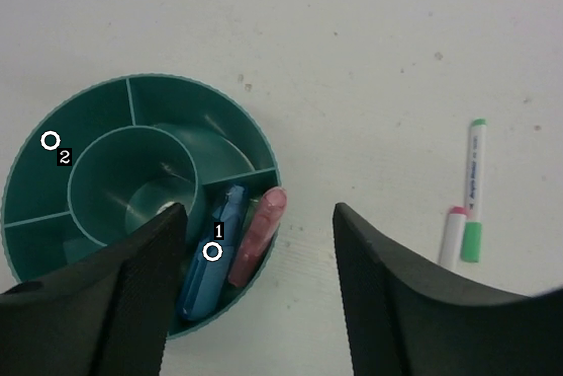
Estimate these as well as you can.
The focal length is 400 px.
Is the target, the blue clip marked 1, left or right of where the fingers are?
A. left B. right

A. left

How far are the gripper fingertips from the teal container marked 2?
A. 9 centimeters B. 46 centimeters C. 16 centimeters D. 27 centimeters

C. 16 centimeters

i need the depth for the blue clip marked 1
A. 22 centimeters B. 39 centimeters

A. 22 centimeters

